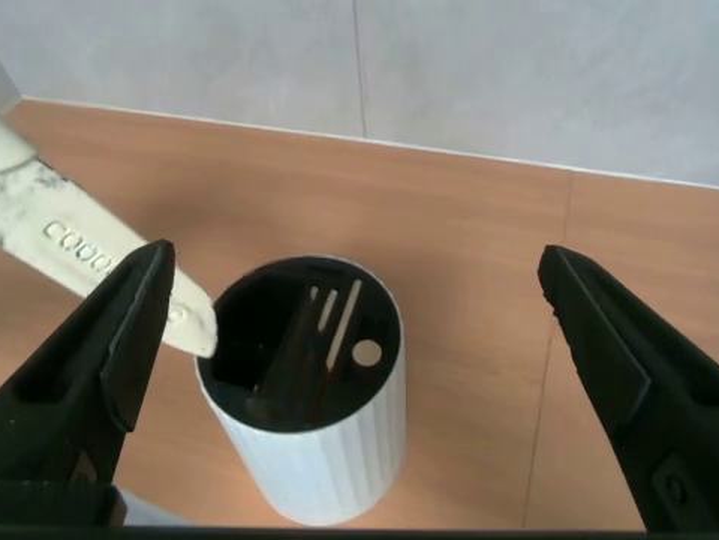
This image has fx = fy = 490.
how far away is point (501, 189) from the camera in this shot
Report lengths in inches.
Depth: 28.6 inches.
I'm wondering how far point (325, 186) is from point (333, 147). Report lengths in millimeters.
The distance is about 80 millimeters.
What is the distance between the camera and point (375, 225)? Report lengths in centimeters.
It's 71.6 centimeters away.
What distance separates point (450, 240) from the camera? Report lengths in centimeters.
About 68.1 centimeters from the camera.
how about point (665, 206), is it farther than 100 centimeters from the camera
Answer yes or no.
no
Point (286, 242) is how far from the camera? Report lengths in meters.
It's 0.711 meters away.
